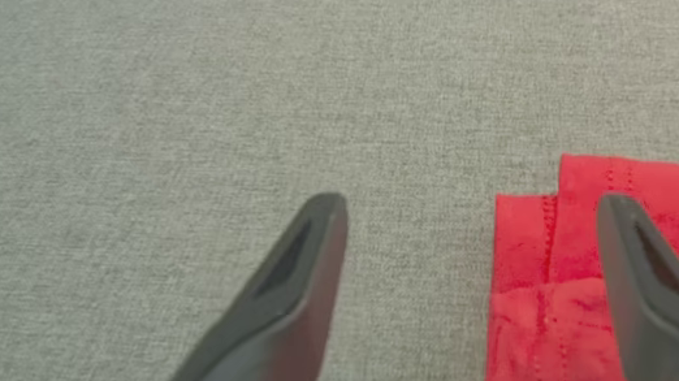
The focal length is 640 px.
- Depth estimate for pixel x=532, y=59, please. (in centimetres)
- 21.3 centimetres or so.
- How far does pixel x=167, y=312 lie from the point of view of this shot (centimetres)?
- Roughly 17.0 centimetres from the viewpoint.
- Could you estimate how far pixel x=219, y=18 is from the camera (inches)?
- I'd estimate 10.2 inches.
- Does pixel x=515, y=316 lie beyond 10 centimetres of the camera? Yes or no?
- yes
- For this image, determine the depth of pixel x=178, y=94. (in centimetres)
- It's about 22.9 centimetres away.
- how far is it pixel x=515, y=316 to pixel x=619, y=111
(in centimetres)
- Close to 9.4 centimetres.
